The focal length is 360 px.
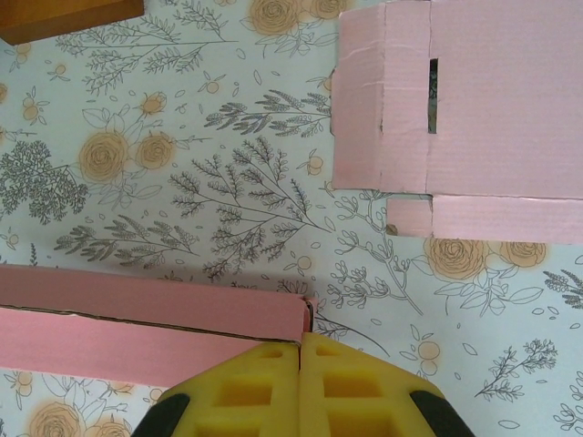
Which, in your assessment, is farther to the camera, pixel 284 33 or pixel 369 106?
pixel 284 33

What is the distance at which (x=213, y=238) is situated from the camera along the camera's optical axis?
0.247 m

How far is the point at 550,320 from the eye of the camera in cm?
21.3

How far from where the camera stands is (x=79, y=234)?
0.852 ft

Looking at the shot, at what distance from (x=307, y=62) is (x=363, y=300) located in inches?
6.90

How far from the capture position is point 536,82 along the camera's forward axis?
0.731ft

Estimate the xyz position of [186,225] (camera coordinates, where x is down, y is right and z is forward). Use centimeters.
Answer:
(0.5, -7.6, 25.1)

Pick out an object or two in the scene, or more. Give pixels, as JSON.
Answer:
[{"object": "box", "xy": [147, 310]}]

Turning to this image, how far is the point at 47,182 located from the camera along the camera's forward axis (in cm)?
27.1

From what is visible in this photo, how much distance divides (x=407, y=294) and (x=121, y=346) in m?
0.173

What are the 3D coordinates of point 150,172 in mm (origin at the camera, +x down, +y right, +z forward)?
(-34, -106, 262)

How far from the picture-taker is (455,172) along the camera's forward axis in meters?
0.227

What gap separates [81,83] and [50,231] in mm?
121

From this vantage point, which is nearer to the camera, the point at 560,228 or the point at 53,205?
the point at 560,228

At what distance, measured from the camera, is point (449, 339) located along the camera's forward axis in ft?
0.715

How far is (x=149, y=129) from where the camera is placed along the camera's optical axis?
26.8cm

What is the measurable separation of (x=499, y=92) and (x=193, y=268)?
0.232 meters
